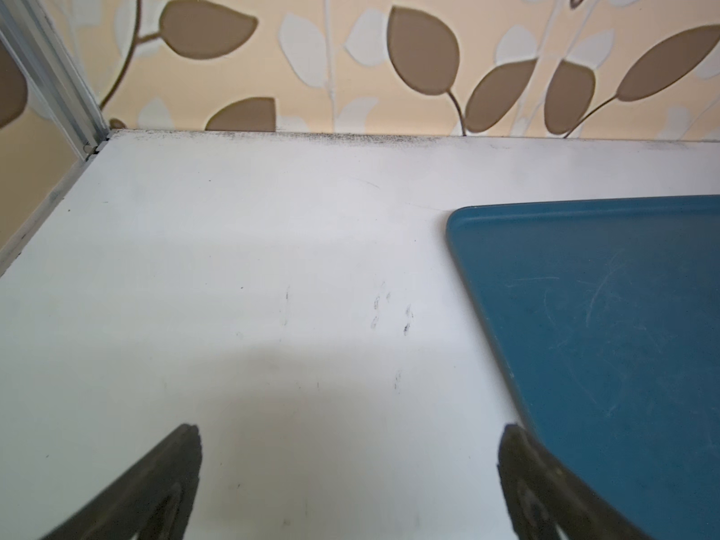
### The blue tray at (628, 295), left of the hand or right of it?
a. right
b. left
a

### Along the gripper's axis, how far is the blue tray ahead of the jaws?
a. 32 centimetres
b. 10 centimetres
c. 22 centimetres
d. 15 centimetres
d

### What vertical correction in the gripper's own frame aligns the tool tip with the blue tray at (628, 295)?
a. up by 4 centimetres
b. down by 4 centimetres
b

